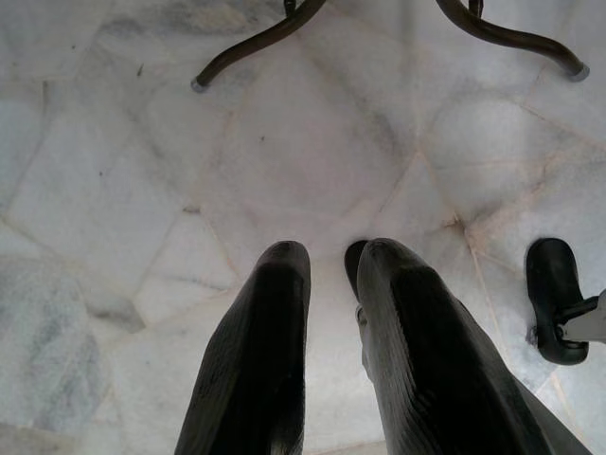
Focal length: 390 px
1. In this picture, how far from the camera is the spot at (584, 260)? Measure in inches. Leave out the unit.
25
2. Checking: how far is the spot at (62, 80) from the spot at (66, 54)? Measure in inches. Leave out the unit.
2
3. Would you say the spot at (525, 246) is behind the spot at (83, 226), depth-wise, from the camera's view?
nope
